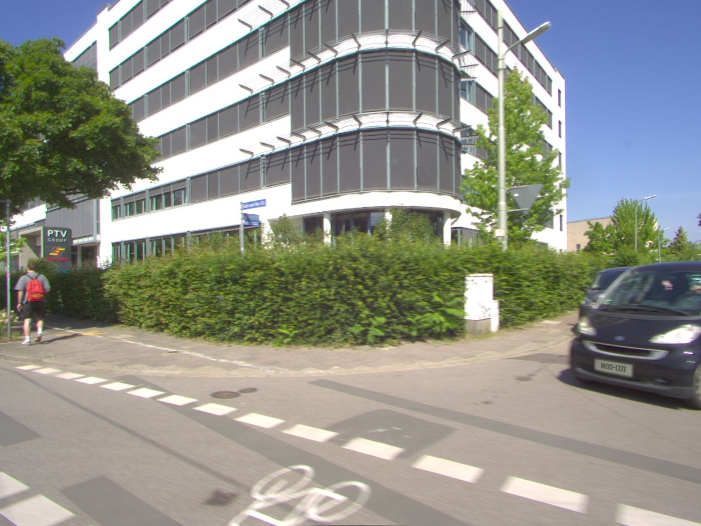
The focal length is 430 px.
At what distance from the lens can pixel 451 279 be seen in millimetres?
9167

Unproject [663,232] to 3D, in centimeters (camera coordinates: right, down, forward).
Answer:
(4530, -424, 6192)

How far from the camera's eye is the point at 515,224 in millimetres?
16480

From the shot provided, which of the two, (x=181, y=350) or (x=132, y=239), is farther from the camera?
(x=132, y=239)

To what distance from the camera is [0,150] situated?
9.87 m

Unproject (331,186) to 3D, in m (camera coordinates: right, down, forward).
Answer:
(-0.79, -3.13, 18.43)

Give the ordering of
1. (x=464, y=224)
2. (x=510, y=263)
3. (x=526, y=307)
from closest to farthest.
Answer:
(x=510, y=263)
(x=526, y=307)
(x=464, y=224)

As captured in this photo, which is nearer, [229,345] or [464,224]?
[229,345]

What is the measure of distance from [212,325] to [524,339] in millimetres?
6914

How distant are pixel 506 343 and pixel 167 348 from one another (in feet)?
22.7

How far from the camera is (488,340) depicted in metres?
9.23

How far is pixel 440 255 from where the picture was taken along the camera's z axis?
30.5 feet

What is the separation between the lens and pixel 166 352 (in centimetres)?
831

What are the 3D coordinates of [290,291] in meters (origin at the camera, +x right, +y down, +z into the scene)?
(-1.24, 0.56, 8.83)

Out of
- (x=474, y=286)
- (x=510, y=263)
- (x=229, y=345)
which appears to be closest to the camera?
(x=229, y=345)

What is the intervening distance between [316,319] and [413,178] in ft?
34.2

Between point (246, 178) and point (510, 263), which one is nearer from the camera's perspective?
point (510, 263)

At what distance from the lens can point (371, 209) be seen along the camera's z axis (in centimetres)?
1818

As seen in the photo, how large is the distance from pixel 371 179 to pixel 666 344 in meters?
13.8

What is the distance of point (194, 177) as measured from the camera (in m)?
25.5

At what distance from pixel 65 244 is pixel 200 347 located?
34.1 metres

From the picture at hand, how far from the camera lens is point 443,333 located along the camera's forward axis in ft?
29.9

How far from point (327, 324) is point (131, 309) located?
6851mm
